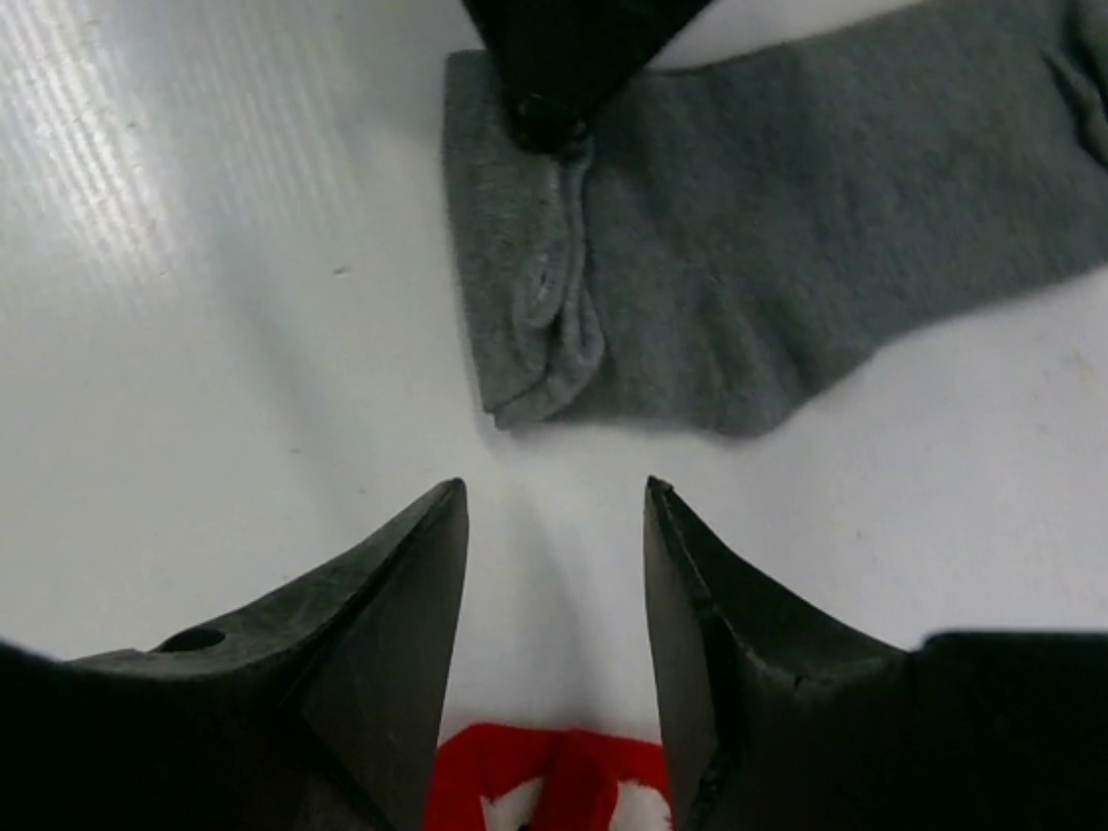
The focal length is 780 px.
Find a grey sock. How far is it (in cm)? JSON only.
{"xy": [841, 192], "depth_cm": 21.3}
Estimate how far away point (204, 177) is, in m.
0.18
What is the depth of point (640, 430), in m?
0.21
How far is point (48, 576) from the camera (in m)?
0.18
